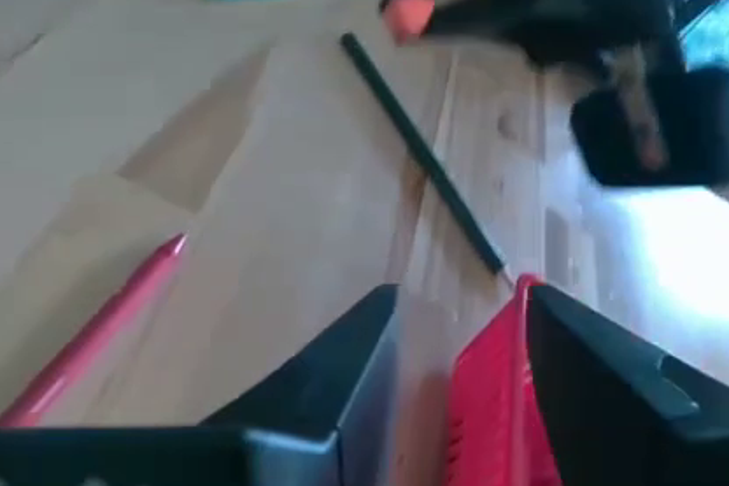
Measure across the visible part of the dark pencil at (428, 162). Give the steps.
Real size ~ 16.0 cm
Edge pixels: (345, 36), (499, 270)
Size in the image = sqrt((499 - 345)**2 + (270 - 36)**2) = 280 px
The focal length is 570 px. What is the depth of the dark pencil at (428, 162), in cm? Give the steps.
Depth = focal length * real size / size in the image = 570 * 16.0 / 280 = 32.6 cm
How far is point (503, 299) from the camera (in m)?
0.296
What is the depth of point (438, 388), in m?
0.241
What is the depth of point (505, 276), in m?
0.305
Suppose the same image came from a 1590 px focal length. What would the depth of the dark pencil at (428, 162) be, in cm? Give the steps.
Depth = focal length * real size / size in the image = 1590 * 16.0 / 280 = 90.9 cm
